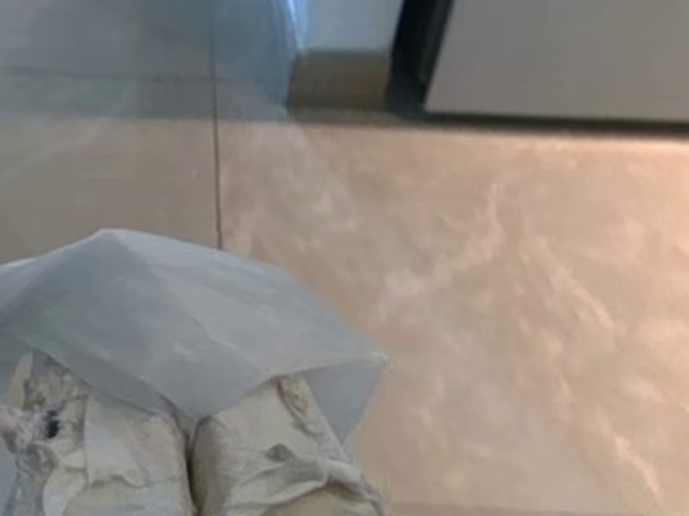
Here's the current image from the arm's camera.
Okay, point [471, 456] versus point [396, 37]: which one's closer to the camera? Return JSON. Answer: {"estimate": "point [471, 456]"}
